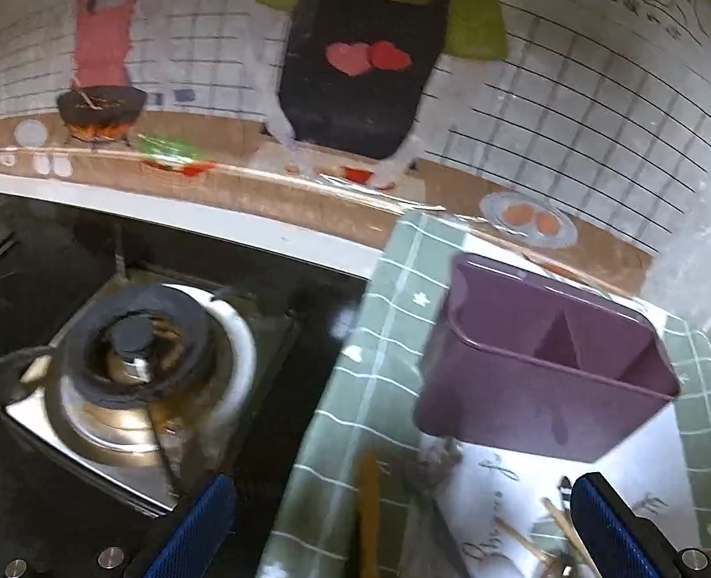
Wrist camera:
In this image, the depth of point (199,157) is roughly 47.2 cm.
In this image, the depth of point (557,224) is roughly 40.5 cm.
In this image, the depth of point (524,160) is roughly 38.0 cm.
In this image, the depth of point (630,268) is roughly 39.9 cm.
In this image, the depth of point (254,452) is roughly 24.0 cm.
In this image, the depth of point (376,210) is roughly 44.8 cm.
